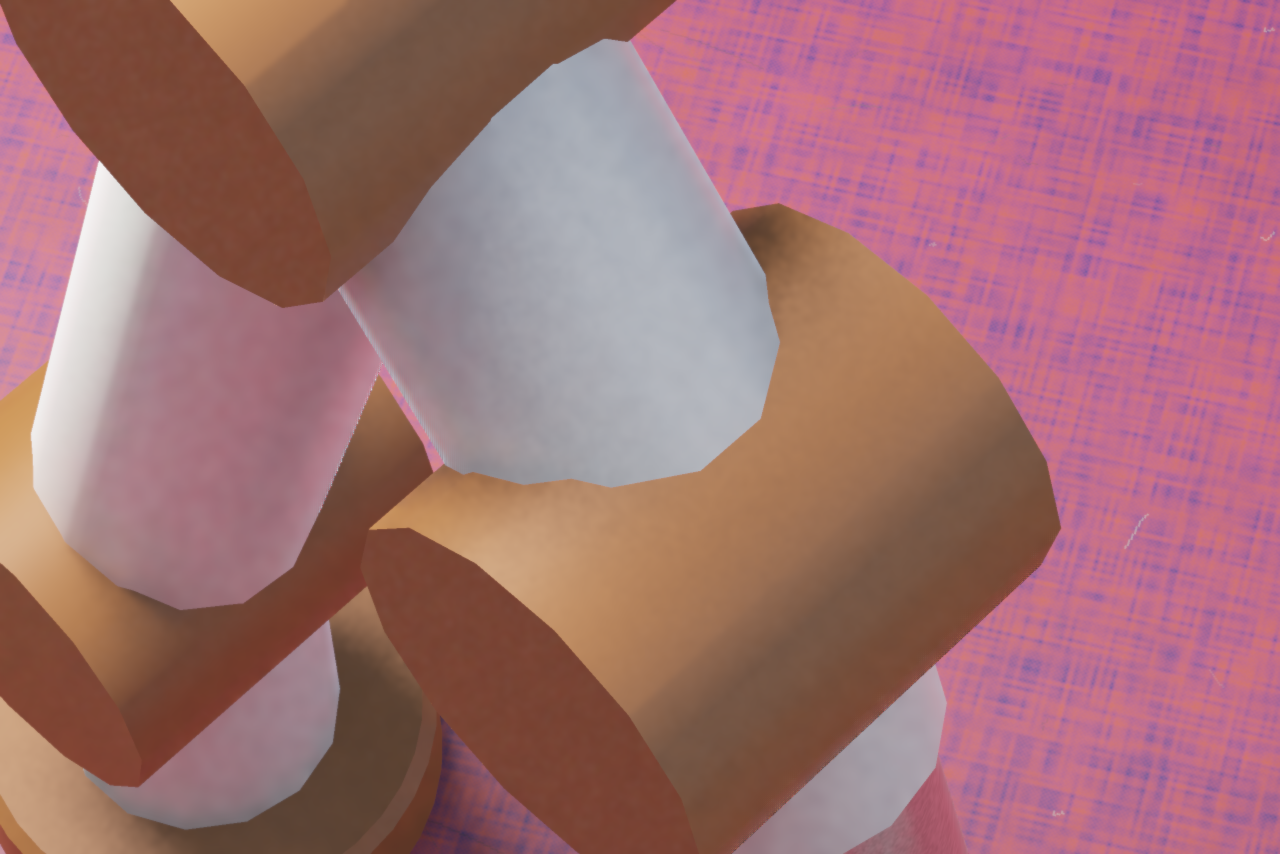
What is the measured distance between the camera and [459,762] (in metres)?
1.667

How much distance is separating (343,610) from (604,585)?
1.643 feet

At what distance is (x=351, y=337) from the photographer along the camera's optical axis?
1.294 m

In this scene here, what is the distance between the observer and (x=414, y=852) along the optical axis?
1652mm

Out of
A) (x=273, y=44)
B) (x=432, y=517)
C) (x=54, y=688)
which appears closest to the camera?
(x=273, y=44)

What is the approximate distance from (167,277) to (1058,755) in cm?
47.7

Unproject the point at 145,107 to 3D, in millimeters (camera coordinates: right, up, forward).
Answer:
(-103, 67, 1149)

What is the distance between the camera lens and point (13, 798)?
63.99 inches

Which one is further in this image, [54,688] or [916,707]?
[54,688]

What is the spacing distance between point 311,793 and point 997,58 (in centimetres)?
35.5

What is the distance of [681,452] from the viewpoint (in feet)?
3.846

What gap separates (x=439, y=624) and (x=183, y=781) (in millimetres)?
397

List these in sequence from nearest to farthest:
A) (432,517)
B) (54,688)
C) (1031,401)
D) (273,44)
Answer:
1. (273,44)
2. (432,517)
3. (54,688)
4. (1031,401)

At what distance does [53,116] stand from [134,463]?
1.385ft

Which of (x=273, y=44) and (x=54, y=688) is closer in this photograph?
(x=273, y=44)

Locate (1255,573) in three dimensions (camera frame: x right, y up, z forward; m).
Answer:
(0.189, -0.045, 1.692)

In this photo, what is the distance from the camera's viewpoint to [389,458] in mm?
1515

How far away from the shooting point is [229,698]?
1524 mm

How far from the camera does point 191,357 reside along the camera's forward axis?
1.302 metres

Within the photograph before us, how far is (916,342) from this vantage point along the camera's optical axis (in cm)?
119.2

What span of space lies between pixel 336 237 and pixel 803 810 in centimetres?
19.3

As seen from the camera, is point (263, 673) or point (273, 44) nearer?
point (273, 44)

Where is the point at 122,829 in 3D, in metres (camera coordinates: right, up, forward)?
(-0.152, -0.118, 1.619)
